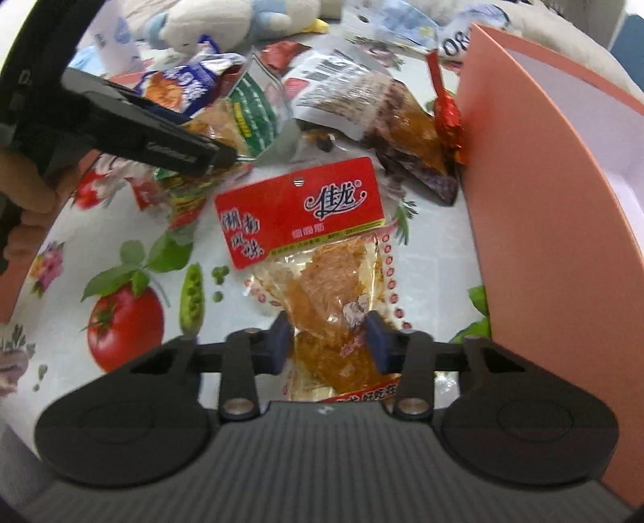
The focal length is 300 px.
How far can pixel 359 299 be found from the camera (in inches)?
5.75

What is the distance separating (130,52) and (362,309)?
1.483 ft

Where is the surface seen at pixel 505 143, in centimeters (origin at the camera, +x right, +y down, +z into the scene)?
(10.9, -6.5, 15.1)

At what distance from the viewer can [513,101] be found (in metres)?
0.135

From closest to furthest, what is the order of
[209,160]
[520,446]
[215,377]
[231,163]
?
1. [520,446]
2. [215,377]
3. [209,160]
4. [231,163]

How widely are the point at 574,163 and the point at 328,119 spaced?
0.537 ft

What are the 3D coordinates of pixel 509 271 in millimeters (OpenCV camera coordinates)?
(105, 13, 149)

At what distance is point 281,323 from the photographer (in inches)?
4.47

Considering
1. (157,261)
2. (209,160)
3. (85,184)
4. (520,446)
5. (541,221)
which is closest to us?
(520,446)

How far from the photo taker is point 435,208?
21.4cm

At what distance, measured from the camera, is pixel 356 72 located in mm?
220

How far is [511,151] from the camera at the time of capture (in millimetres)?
145

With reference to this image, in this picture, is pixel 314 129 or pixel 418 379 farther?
pixel 314 129

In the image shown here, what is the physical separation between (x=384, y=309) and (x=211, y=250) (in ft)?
0.398

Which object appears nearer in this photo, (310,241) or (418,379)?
(418,379)

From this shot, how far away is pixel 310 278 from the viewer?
0.490 ft

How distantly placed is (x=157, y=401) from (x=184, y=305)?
5.21 inches

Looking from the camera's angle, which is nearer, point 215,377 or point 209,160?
point 215,377

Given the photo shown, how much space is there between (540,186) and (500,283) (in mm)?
66

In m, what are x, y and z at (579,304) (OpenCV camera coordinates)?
(0.101, 0.022, 0.087)

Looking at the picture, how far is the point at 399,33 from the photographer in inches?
14.23

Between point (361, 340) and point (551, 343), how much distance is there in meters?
0.092

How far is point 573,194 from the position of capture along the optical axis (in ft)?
0.304
